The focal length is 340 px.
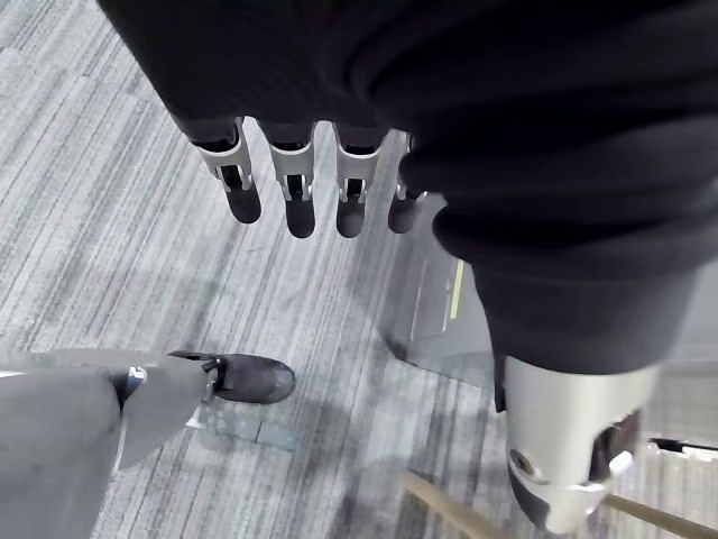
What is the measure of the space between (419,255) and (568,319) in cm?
55.8

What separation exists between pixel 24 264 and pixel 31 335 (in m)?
0.108

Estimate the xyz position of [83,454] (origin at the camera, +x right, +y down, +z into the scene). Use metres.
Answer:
(-0.129, 0.079, 0.154)

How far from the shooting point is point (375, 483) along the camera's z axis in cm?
53.3

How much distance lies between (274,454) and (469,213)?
544 mm

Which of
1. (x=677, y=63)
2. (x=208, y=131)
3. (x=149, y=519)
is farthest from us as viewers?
(x=149, y=519)

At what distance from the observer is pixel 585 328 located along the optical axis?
0.212 ft

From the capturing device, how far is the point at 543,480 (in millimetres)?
99

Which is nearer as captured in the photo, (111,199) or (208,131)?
(208,131)

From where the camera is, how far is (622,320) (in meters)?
0.061

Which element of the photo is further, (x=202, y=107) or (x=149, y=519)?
(x=149, y=519)

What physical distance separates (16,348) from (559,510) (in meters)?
0.660

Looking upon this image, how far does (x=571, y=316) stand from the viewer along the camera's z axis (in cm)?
6.4

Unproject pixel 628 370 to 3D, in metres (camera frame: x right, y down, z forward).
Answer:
(0.053, 0.018, 0.069)

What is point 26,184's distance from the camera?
0.526 metres

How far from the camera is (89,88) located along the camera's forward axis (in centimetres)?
58.1

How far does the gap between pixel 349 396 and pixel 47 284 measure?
1.577 ft

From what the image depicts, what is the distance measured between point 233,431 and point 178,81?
1.747 ft

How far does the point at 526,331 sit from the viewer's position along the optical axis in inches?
2.82

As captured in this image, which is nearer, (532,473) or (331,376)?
(532,473)

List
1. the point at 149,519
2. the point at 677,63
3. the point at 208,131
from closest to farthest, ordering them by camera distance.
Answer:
the point at 677,63 → the point at 208,131 → the point at 149,519

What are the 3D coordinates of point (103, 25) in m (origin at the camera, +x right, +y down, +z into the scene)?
(-0.481, -0.464, 0.614)

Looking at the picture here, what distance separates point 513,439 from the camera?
0.335 feet
